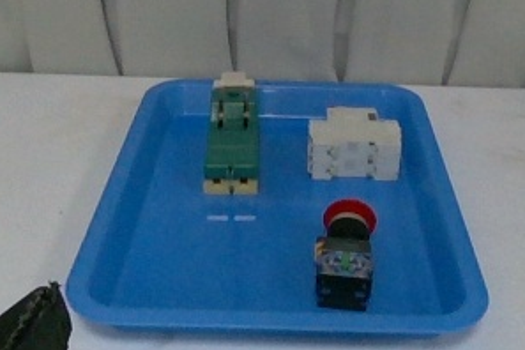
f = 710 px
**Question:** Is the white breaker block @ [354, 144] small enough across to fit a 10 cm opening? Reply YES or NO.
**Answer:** YES.

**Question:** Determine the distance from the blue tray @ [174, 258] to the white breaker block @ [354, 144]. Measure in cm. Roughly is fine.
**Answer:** Around 17 cm.

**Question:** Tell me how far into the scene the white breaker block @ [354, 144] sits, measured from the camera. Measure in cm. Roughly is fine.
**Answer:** Around 58 cm.

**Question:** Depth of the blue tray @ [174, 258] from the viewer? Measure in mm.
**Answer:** Around 505 mm.

